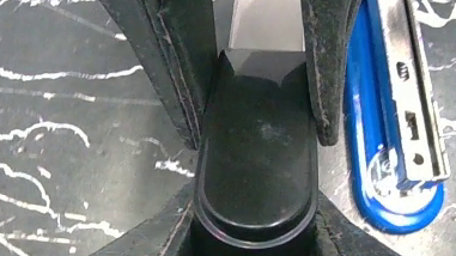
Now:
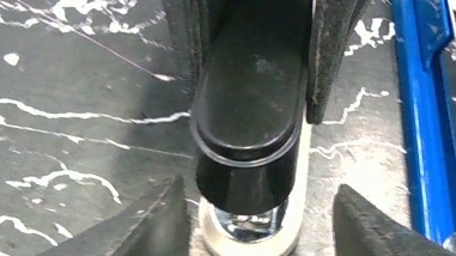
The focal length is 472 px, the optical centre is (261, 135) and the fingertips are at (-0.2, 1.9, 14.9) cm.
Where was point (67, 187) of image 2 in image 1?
[44, 136]
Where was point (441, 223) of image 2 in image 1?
[370, 142]
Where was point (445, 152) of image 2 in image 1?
[373, 79]
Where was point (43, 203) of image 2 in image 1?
[26, 151]
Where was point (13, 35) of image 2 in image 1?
out of view
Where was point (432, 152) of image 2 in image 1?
[364, 81]
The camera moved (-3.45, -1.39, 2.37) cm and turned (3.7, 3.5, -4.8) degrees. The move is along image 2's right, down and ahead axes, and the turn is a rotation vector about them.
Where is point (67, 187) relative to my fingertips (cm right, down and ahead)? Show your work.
Same point in image 1: (44, 136)
Lens distortion: small
Without the rotation = (44, 136) rotated by (-3.7, -3.5, 4.8) degrees = (7, 147)
Shift in x = 7 - 67 = -60 px
Pixels from centre = 7 - 261 = -254 px
Depth = (focal length × move right - pixels from centre × move ahead) / shift = (472 × (-3.45) - (-254) × 2.37) / (-60) = (-1628.4 - (-601.98)) / (-60) = -1026.42 / (-60) = 17.1 cm
Right of the camera = (x - centre x) × depth / focal length = (67 - 261) × 17.1 / 472 = -7.0 cm
Down from the camera = (y - centre y) × depth / focal length = (187 - 135) × 17.1 / 472 = 1.9 cm
Offset = (right, down, depth) - fingertips = (-7.0, 1.9, 17.1) - (-0.2, 1.9, 14.9) = (-6.8, 0.0, 2.2) cm
Between the fingers? no
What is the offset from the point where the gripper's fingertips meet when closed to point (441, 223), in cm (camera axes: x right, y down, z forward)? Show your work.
Same point in image 1: (370, 142)
Lens distortion: small
Without the rotation = (370, 142) rotated by (-3.7, -3.5, 4.8) degrees = (338, 180)
Shift in x = 338 - 441 = -103 px
Pixels from centre = 338 - 261 = 77 px
Depth = (focal length × move right - pixels from centre × move ahead) / shift = (472 × (-3.45) - 77 × 2.37) / (-103) = (-1628.4 - 182.49) / (-103) = -1810.89 / (-103) = 17.6 cm
Right of the camera = (x - centre x) × depth / focal length = (441 - 261) × 17.6 / 472 = 6.7 cm
Down from the camera = (y - centre y) × depth / focal length = (223 - 135) × 17.6 / 472 = 3.3 cm
Offset = (right, down, depth) - fingertips = (6.7, 3.3, 17.6) - (-0.2, 1.9, 14.9) = (6.9, 1.4, 2.7) cm
Between the fingers? no
